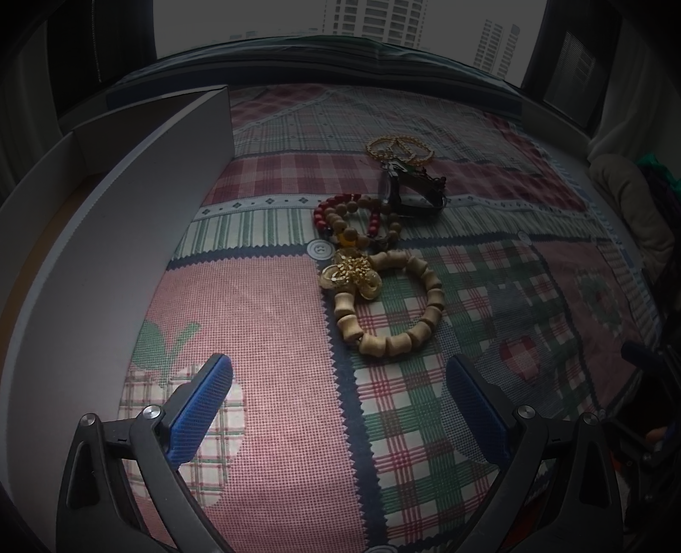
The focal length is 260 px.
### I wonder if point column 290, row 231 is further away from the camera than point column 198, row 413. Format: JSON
{"estimate": true}

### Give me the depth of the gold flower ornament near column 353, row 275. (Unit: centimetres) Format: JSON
{"estimate_cm": 19}

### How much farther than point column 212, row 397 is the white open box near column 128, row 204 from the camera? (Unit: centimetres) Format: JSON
{"estimate_cm": 4}

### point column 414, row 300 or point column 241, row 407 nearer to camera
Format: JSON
{"estimate": "point column 241, row 407"}

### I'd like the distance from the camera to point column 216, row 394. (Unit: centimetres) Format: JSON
{"estimate_cm": 9}

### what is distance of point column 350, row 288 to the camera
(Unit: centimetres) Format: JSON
{"estimate_cm": 19}

